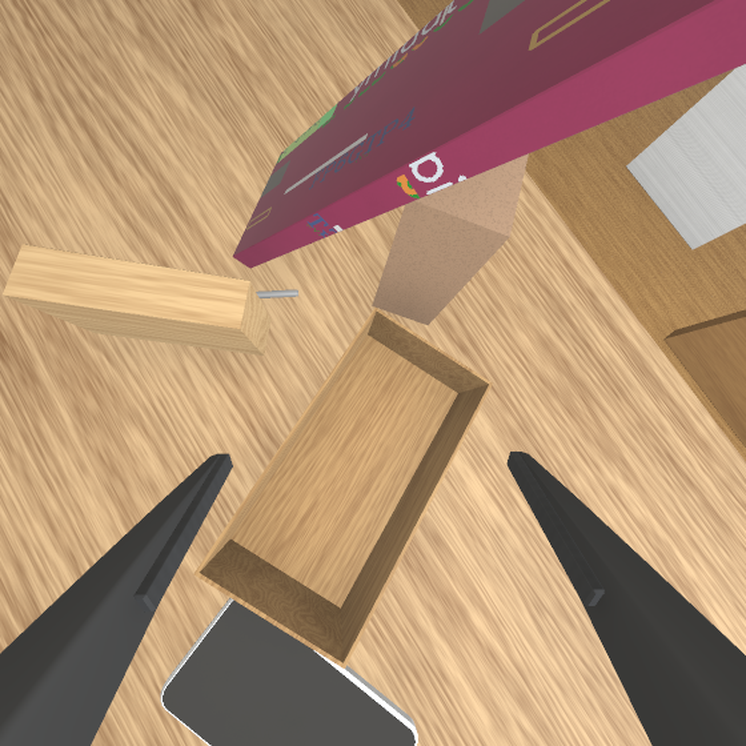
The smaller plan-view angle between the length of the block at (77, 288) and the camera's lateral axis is 6 degrees.
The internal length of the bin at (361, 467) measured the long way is 17.0 cm.
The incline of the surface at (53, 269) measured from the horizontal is 0 degrees.
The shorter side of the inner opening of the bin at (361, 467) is 8.6 cm.
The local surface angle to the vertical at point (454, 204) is 90 degrees.
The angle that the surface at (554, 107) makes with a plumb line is 0 degrees.
